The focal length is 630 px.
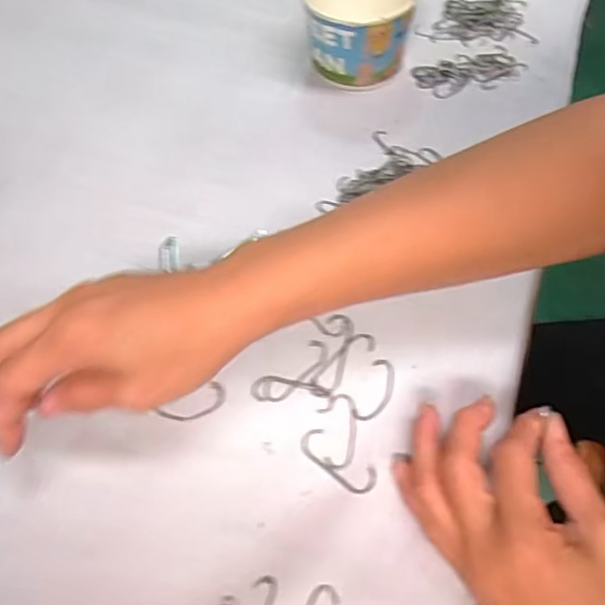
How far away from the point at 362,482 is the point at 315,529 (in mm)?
34

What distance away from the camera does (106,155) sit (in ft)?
1.564

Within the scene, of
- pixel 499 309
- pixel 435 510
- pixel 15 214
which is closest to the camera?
pixel 435 510

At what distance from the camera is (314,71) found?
0.502m

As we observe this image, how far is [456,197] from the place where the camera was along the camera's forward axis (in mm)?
284

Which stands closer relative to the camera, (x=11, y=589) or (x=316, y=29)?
(x=11, y=589)

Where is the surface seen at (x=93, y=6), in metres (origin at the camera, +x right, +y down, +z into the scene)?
(-0.193, -0.273, 0.564)

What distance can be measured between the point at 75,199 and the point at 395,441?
0.281 metres

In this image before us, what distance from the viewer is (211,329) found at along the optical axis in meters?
0.286

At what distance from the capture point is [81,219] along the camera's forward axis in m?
0.449

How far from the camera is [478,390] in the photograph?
14.59 inches

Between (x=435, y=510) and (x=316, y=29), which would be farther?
(x=316, y=29)

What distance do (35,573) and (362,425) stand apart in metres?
0.178

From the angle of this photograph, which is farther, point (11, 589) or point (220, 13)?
point (220, 13)

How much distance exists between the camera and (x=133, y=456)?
0.363 m

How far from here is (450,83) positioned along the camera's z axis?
0.504 metres

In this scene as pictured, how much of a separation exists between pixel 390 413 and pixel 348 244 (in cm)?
12.5

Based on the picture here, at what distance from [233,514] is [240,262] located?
0.445 ft

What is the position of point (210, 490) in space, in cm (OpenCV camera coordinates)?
(-4.8, 9.8, 35.4)

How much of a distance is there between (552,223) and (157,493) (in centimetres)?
24.5

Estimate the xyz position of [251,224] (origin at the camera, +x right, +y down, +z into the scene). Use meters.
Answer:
(-0.035, -0.055, 0.439)

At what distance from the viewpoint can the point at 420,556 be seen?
32.7 centimetres

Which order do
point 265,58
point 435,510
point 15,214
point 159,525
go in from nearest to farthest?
1. point 435,510
2. point 159,525
3. point 15,214
4. point 265,58
